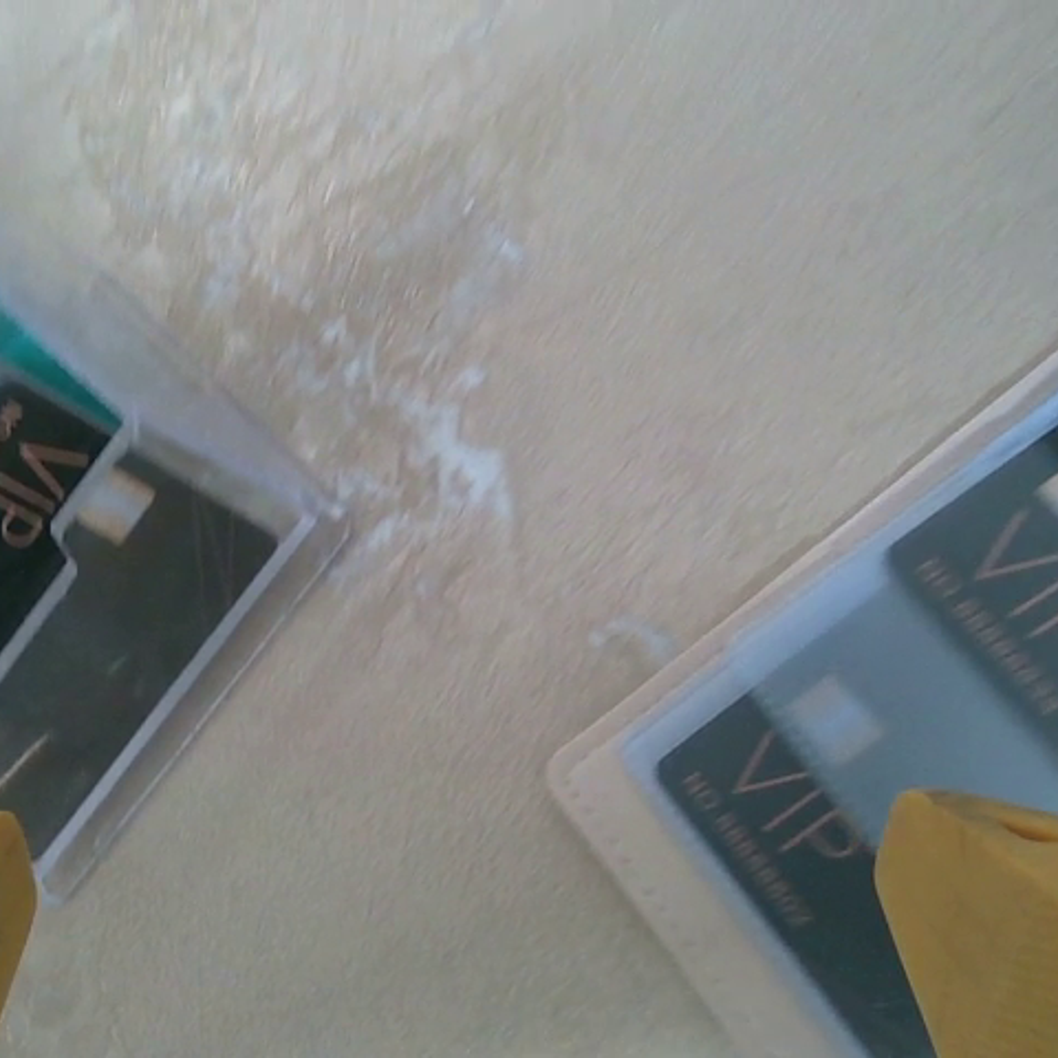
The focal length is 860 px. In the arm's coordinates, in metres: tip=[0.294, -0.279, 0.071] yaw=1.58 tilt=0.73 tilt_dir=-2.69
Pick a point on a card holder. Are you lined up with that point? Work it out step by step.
Card holder: pixel (668, 816)
Going straight down, the gripper lands at: (560, 786)
Offset right in the picture ≈ 0.017 m
Offset up in the picture ≈ -0.003 m
Picture right, in the arm's axes = (cos(yaw), sin(yaw)) = (cos(1.58), sin(1.58)) = (-0.009, 1.000)
Picture up, in the arm's axes = (-sin(yaw), cos(yaw)) = (-1.000, -0.009)
Move = offset right * picture right + offset up * picture up = 0.017 * (-0.009, 1.000) + (-0.003) * (-1.000, -0.009) = (0.003, 0.017) m
Goal = tip + move = (0.294, -0.279) + (0.003, 0.017) = (0.297, -0.262) m
Distance to move = sqrt(0.003^2 + 0.017^2) = 0.017 m
Lined up (within 0.02 m)? 0.017 < 0.02, so yes
